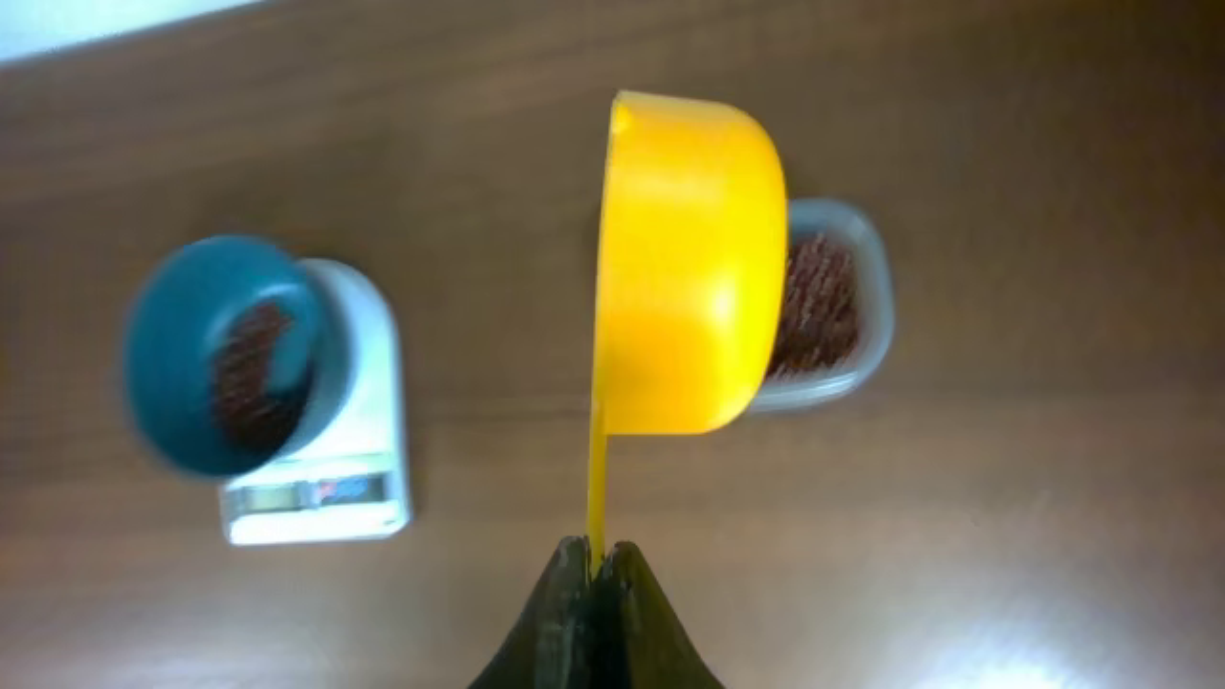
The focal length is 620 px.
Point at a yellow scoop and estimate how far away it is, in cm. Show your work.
Position in the image: (695, 194)
Endpoints: (595, 330), (771, 341)
Apparent span = √((771 - 595)² + (341 - 330)²) = 176 px
True span ≈ 3.2 cm
Depth = focal length · true span / apparent span = 620 · 3.2 / 176 = 11.3 cm
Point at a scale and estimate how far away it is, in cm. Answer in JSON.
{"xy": [326, 494], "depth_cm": 50.8}
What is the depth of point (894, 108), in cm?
47.0
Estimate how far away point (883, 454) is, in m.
0.439
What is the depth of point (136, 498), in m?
0.574
